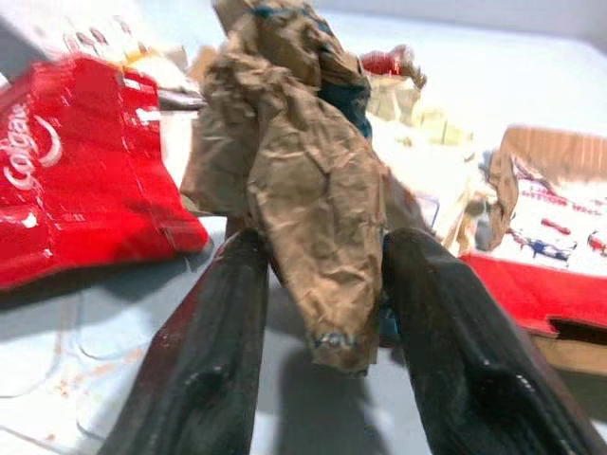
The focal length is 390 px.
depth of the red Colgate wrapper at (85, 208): 129 mm
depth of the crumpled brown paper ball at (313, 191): 95 mm
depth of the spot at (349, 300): 89 mm
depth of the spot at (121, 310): 119 mm
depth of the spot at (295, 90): 97 mm
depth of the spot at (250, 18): 100 mm
